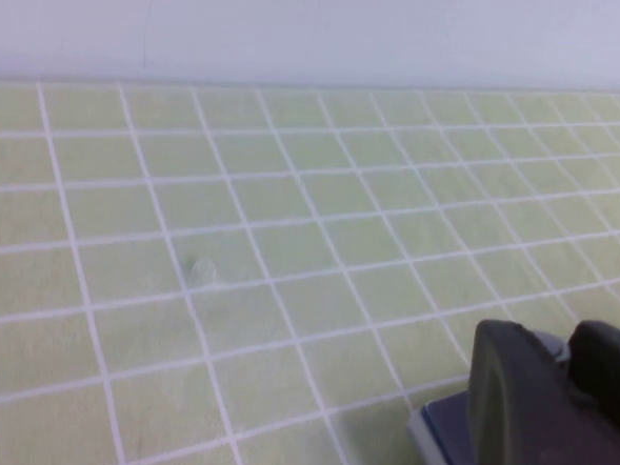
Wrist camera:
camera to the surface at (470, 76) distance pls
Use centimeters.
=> 55.6 cm
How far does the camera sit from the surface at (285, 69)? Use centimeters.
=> 47.4 cm
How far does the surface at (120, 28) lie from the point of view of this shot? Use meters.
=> 0.400 m
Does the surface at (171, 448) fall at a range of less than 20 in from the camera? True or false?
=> True
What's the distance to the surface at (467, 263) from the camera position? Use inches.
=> 16.1 in
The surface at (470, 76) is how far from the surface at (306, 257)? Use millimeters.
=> 276 mm
